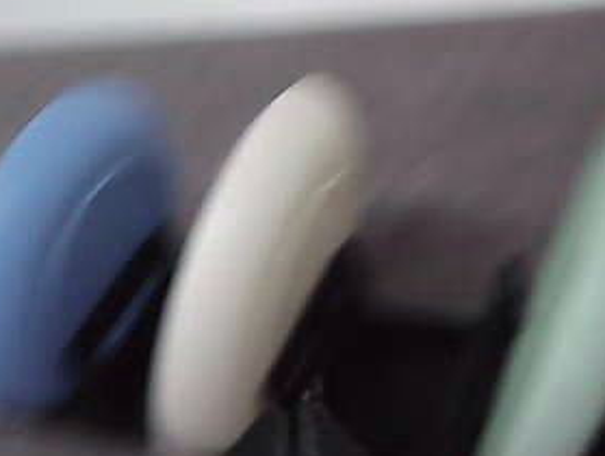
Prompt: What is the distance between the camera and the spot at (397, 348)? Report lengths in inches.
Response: 21.8 in

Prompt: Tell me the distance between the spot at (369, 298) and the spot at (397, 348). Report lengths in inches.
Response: 2.2 in

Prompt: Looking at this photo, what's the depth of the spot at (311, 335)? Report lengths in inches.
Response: 20.1 in

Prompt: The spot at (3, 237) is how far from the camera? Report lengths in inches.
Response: 18.2 in

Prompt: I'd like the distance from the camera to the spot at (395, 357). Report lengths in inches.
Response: 21.6 in

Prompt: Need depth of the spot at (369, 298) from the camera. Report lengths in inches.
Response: 23.6 in

